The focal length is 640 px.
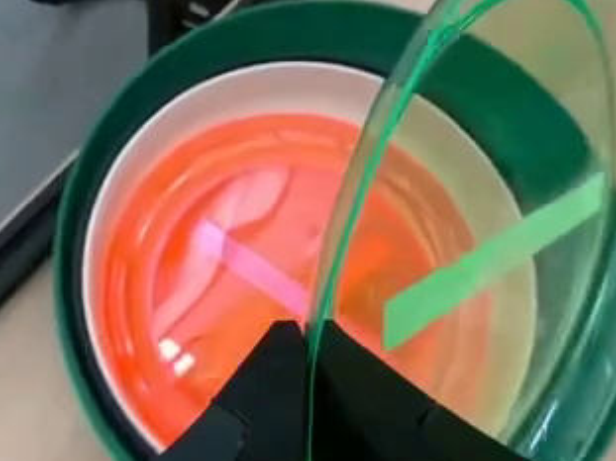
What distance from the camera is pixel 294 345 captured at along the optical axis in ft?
0.310

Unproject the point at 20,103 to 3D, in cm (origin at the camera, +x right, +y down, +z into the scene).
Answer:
(-57.9, -25.6, 124.6)

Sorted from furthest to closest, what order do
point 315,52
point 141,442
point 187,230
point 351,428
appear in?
1. point 315,52
2. point 187,230
3. point 141,442
4. point 351,428

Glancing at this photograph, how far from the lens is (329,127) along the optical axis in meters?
0.290

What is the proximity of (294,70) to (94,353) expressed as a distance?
5.82 inches

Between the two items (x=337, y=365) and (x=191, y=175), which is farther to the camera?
(x=191, y=175)

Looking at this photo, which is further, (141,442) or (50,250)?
(50,250)

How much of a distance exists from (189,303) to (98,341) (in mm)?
38

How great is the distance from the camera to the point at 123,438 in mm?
233

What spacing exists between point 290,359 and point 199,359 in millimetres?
165

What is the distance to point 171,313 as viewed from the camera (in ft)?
0.819

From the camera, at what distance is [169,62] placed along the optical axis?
28.3cm

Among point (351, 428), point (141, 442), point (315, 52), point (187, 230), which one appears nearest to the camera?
point (351, 428)

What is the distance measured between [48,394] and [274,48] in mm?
190

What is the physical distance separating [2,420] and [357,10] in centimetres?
25.2

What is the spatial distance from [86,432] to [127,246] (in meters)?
0.088

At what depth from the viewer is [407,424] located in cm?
7.0

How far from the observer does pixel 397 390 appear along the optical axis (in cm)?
7.9

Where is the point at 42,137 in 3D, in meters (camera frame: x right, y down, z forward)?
(-0.526, -0.185, 1.228)

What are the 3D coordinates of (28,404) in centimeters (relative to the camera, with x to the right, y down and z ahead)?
(-12.4, 7.7, 27.0)

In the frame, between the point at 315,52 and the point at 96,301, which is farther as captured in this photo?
the point at 315,52

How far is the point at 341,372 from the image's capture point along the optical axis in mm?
85

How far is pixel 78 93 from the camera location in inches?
50.42
